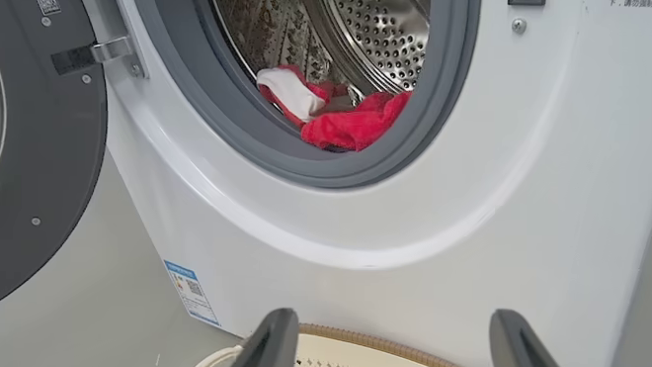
Of the surface at (215, 99) and the surface at (427, 151), the lower depth value goes to the surface at (427, 151).
The photo places the surface at (446, 254) at a depth of 380 millimetres.
The surface at (557, 258) lies at roughly 321 millimetres from the camera.
From the viewpoint of this photo, the surface at (470, 77) is 322 millimetres away.
